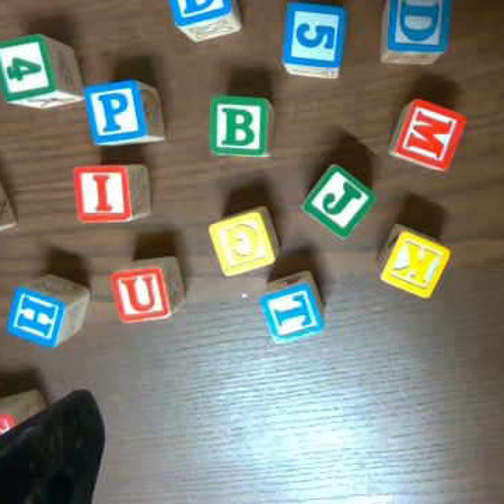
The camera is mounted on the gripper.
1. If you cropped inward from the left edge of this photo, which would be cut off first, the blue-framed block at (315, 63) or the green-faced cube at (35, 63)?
the green-faced cube
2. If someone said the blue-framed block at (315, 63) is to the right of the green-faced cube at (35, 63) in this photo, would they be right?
yes
